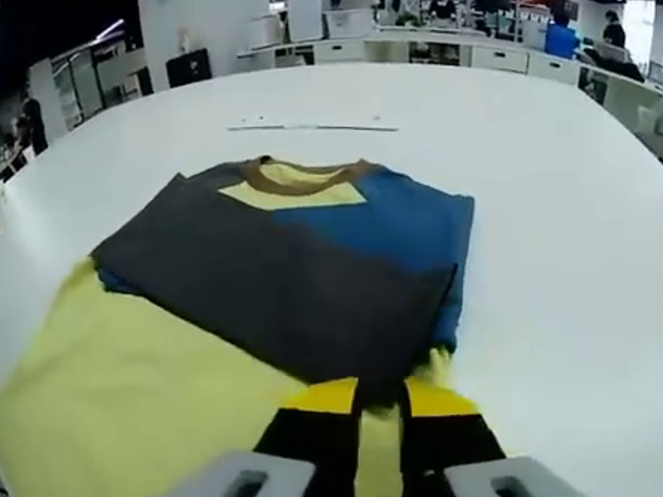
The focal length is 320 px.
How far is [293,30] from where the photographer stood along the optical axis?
6.603ft

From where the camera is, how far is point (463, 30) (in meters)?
3.715

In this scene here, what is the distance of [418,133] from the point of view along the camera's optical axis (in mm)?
384

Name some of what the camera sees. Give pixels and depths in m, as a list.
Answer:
- yellow template [135,403]: 0.150 m
- folded garment [284,269]: 0.216 m

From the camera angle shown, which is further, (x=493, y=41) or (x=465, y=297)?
(x=493, y=41)

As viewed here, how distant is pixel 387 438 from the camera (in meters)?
0.127

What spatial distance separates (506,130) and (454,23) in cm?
550.2

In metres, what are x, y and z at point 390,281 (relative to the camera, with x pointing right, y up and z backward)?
(0.036, -0.021, -0.192)

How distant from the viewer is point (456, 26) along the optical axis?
4039mm

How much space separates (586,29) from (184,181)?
22.386 feet

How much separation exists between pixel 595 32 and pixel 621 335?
22.438 feet

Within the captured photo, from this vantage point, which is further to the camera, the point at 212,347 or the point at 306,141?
the point at 306,141

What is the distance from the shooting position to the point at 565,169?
287 mm

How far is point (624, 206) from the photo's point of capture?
0.221 metres

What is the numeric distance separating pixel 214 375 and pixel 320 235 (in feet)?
0.421

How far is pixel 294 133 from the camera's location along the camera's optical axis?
17.12 inches

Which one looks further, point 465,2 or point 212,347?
point 465,2

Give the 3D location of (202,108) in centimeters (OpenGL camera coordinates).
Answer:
(-33.5, 34.3, -69.1)
